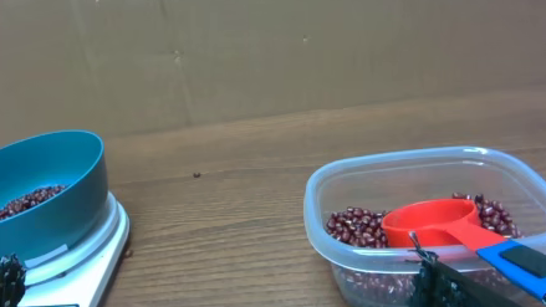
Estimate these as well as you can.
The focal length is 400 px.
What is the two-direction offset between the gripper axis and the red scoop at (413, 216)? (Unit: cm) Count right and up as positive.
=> (14.1, -10.8)
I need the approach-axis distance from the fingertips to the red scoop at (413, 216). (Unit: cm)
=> 17.2
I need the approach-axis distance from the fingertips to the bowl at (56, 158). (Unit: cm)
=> 32.5
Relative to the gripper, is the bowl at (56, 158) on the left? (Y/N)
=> Y.
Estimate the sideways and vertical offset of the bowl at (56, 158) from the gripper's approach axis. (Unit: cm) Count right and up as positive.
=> (-18.6, -14.2)
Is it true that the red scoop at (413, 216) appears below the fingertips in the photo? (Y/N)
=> N.
